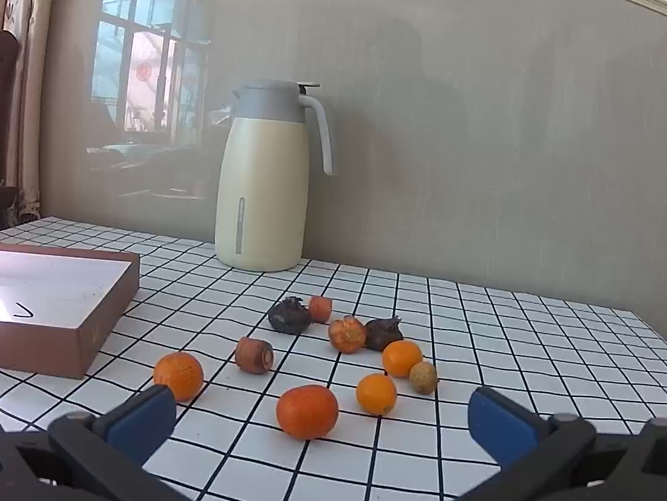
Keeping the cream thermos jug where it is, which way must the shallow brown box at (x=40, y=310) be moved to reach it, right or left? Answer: right
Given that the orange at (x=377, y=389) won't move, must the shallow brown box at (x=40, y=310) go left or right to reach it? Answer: right
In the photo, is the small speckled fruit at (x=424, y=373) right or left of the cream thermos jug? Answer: right
